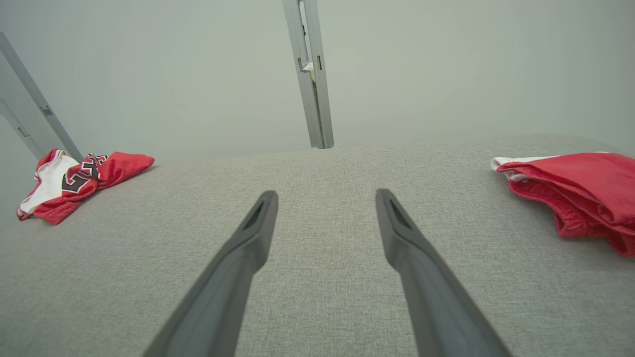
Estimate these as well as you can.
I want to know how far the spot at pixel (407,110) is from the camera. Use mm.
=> 684
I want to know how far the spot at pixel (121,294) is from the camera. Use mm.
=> 236
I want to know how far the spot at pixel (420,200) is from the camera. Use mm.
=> 284
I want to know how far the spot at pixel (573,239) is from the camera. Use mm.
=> 212
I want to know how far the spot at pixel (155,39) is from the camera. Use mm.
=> 689
